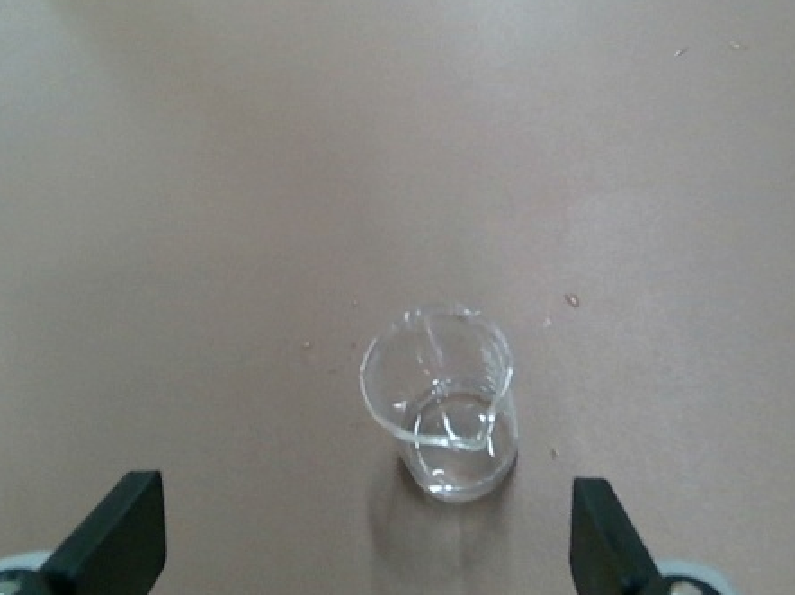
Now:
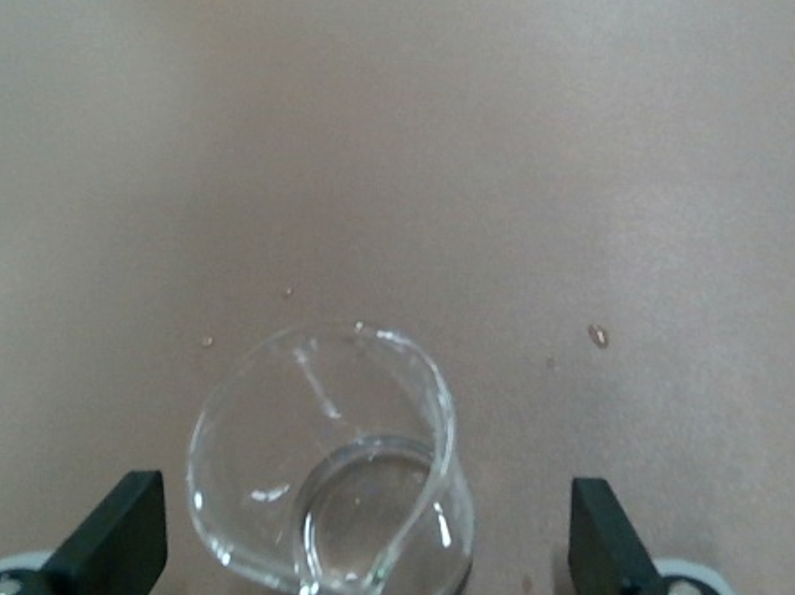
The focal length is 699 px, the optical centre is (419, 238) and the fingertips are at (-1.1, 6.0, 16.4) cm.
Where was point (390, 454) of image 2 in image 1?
[456, 391]
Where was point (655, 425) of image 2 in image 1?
[616, 348]
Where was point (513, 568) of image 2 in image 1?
[543, 446]
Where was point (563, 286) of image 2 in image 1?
[543, 271]
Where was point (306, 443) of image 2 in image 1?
[421, 376]
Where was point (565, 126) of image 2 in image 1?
[526, 161]
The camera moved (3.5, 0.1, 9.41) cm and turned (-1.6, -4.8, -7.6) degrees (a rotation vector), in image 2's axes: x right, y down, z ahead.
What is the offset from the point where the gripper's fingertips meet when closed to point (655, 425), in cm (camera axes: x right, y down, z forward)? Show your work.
Match in image 1: (616, 348)
Lens distortion: small
Corrected for the turn = (616, 348) rotated by (1.6, 4.8, 7.6) degrees = (664, 360)
Parallax in y = 360 - 425 = -65 px
Pixels from centre = 360 - 238 = 122 px
Depth = (focal length * move down - pixels from centre * move ahead) / parallax = (699 * 0.1 - 122 * 9.41) / (-65) = (69.9 - 1148.02) / (-65) = -1078.12 / (-65) = 16.6 cm
Right of the camera = (x - centre x) * depth / focal length = (655 - 419) * 16.6 / 699 = 5.6 cm
Down from the camera = (y - centre y) * depth / focal length = (425 - 238) * 16.6 / 699 = 4.4 cm
From the fingertips = (right, down, depth) - fingertips = (5.6, 4.4, 16.6) - (-1.1, 6.0, 16.4) = (6.7, -1.6, 0.2) cm
If I closed now, would that point be between the fingertips? no
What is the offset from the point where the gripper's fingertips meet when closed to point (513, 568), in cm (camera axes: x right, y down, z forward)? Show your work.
Match in image 1: (543, 446)
Lens distortion: small
Corrected for the turn = (543, 446) rotated by (1.6, 4.8, 7.6) degrees = (575, 447)
Parallax in y = 447 - 568 = -121 px
Pixels from centre = 447 - 238 = 209 px
Depth = (focal length * move down - pixels from centre * move ahead) / parallax = (699 * 0.1 - 209 * 9.41) / (-121) = (69.9 - 1966.69) / (-121) = -1896.79 / (-121) = 15.7 cm
Right of the camera = (x - centre x) * depth / focal length = (513 - 419) * 15.7 / 699 = 2.1 cm
Down from the camera = (y - centre y) * depth / focal length = (568 - 238) * 15.7 / 699 = 7.4 cm
From the fingertips = (right, down, depth) - fingertips = (2.1, 7.4, 15.7) - (-1.1, 6.0, 16.4) = (3.2, 1.4, -0.7) cm
If I closed now, would that point be between the fingertips? maybe
